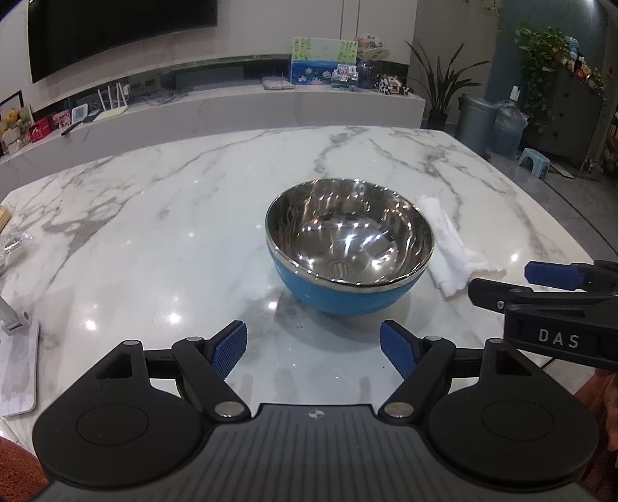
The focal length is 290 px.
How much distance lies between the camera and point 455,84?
1365 mm

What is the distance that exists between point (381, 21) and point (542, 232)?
163.4 centimetres

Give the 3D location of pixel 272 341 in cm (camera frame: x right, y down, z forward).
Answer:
(-3.2, 6.4, 21.5)

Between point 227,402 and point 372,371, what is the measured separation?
0.522 feet

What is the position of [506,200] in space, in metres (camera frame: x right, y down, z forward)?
(0.331, -0.099, 0.412)

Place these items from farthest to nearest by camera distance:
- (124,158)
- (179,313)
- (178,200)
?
(124,158) → (178,200) → (179,313)

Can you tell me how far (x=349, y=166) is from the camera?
43.7cm

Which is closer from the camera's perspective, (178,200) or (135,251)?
(135,251)

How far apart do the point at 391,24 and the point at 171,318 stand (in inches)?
74.49

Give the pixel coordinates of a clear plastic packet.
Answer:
(14,247)

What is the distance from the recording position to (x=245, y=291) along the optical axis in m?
0.248

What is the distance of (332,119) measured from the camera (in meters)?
1.400

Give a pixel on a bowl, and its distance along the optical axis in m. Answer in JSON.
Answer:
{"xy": [350, 247], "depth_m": 0.246}

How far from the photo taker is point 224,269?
0.872ft

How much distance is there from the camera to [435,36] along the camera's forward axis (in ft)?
4.376

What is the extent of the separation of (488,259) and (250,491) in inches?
13.43

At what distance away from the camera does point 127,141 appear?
1168mm

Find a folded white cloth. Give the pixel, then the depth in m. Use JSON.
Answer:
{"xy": [452, 247], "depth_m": 0.278}

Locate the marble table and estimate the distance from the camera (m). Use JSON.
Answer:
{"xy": [155, 216], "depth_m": 0.321}

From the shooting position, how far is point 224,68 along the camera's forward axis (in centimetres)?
132.8

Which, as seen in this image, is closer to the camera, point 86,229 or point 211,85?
point 86,229

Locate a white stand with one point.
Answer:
[17,348]
